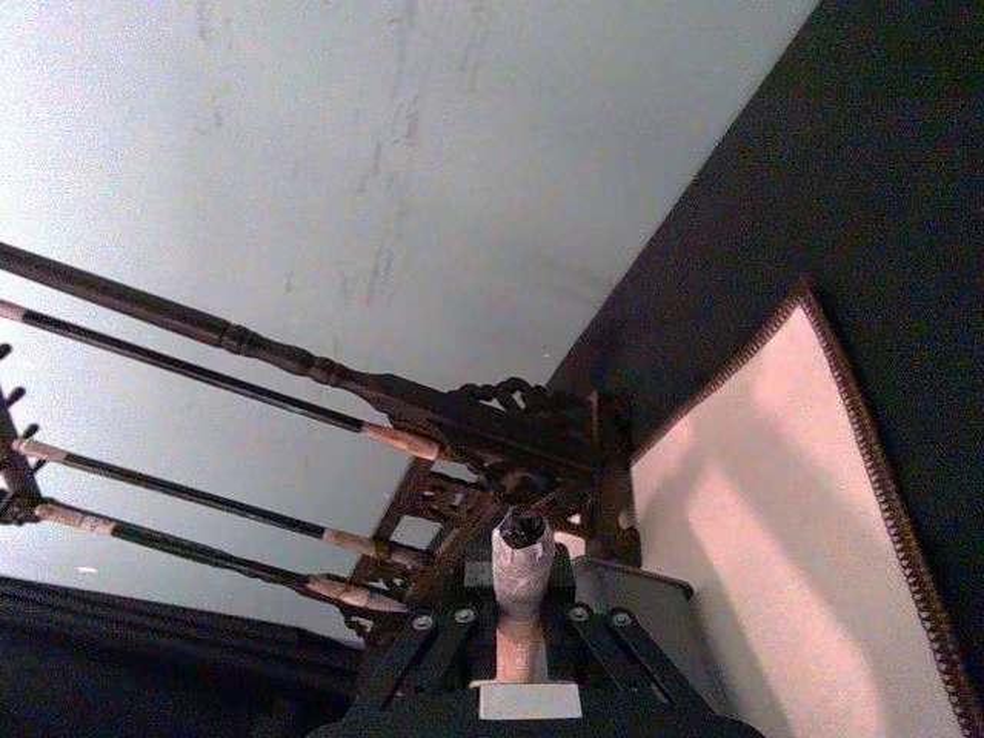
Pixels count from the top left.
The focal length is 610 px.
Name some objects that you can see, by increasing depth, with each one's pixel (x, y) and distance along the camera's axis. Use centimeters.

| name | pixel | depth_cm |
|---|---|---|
| beige rug | [771, 492] | 20.9 |
| gray trash bin | [658, 603] | 21.9 |
| black curtain | [855, 168] | 22.4 |
| dark wooden rack | [478, 452] | 28.6 |
| black stick | [334, 589] | 43.3 |
| black curtain | [76, 663] | 94.2 |

